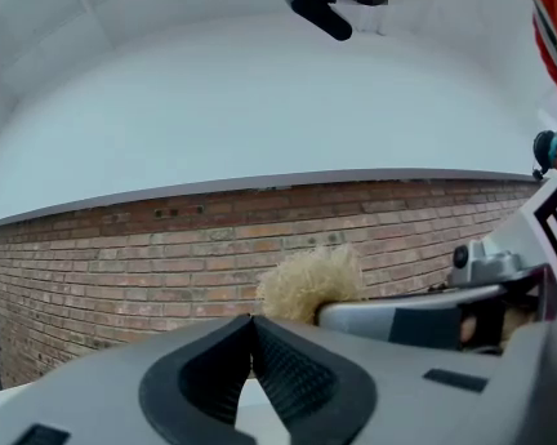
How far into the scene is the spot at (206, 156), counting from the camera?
71 centimetres, roughly.
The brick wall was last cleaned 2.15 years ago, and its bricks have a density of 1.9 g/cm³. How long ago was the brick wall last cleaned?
2.15 years ago
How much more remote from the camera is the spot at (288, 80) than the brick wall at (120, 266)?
Just about 20 centimetres.
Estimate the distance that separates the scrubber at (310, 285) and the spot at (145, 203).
Close to 92 centimetres.
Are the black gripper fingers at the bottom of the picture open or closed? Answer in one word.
Closed
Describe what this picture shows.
A wide-angle view from a gripper shows its black ridged fingers in front of a pale, frizzy bundle and a silvery object, with a brick wall and a pale upper wall behind.
